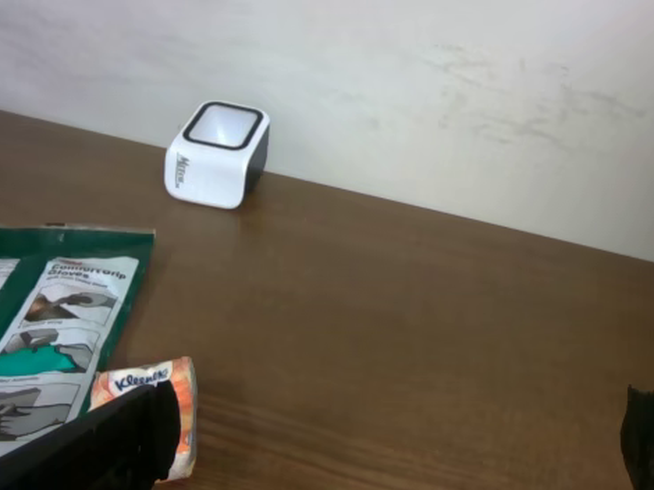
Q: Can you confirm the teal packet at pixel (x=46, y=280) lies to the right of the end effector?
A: No.
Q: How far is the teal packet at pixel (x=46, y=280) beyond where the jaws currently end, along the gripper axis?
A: 221 mm.
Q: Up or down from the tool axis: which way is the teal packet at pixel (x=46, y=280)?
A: Down.
